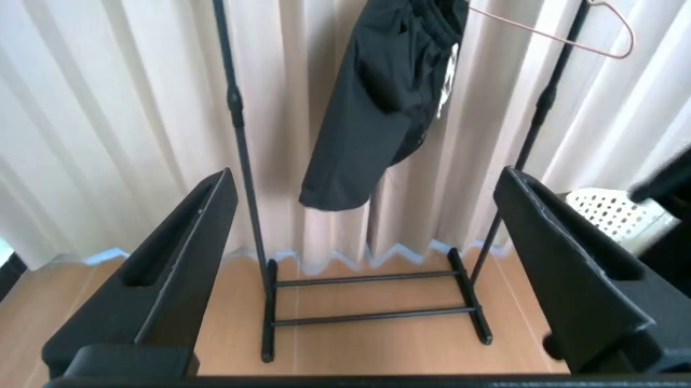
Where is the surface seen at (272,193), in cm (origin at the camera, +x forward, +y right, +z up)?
(126.9, -24.8, 0.4)

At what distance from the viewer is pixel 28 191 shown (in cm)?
120.4

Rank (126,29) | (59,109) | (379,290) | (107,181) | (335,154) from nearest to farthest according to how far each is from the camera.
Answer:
1. (335,154)
2. (126,29)
3. (59,109)
4. (107,181)
5. (379,290)

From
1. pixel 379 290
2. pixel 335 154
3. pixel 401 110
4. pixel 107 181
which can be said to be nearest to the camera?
pixel 335 154

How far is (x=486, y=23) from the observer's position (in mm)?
958

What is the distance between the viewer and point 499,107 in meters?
1.071

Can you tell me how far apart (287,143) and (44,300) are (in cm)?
106.5

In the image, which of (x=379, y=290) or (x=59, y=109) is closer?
(x=59, y=109)

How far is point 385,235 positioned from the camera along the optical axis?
141.9cm

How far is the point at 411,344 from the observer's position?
4.056 feet

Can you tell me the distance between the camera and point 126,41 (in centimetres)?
90.3

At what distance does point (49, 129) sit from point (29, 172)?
0.216m

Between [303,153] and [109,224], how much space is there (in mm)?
836

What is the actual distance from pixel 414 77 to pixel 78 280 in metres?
1.431

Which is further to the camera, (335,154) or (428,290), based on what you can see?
(428,290)

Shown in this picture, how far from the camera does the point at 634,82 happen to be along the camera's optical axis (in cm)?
104.8

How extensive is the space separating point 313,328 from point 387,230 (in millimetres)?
462

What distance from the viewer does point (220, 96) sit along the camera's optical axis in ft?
3.295

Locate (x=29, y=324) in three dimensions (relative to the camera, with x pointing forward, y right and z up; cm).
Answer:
(119.3, -106.4, -44.6)

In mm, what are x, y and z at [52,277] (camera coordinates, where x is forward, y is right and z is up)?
(1346, -1115, -321)

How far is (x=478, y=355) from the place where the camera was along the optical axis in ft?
3.973

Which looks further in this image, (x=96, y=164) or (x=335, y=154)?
(x=96, y=164)

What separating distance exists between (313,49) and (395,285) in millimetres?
950
